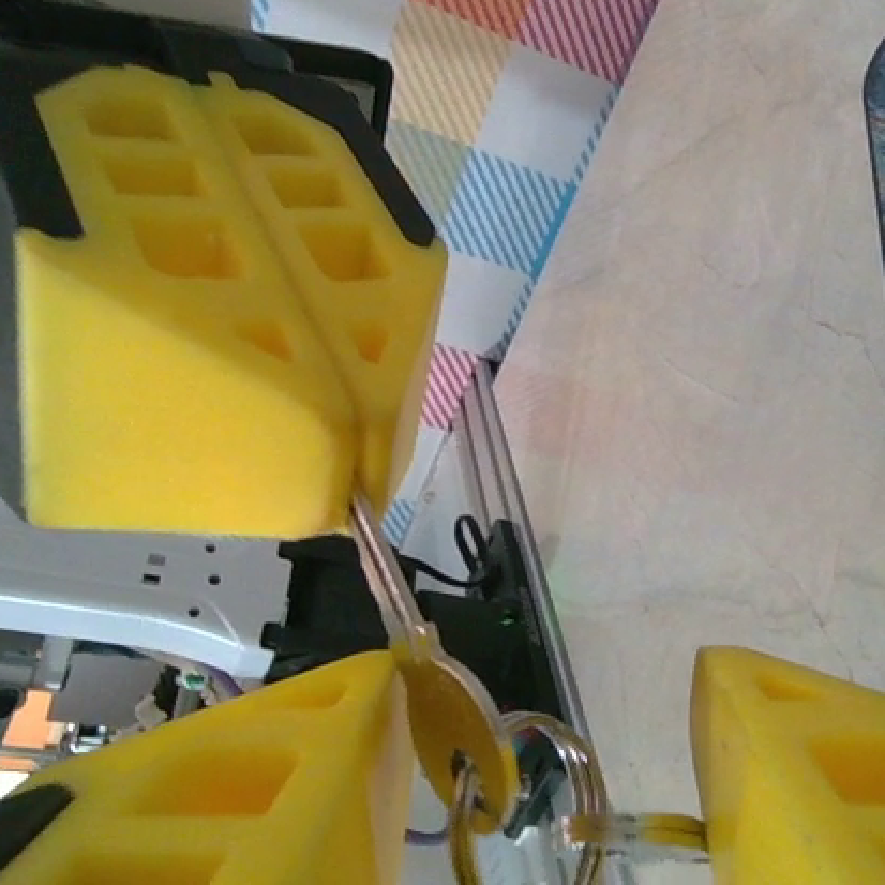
Operator: How far across, left or right, is the key at pixel <453, 714> from the jaws? Reply in plain English.
Robot: 0.010 m left or so.
Operator: What's the distance from my viewpoint to the key at pixel <453, 714>? Reply in plain English.
Robot: 0.087 m or so.
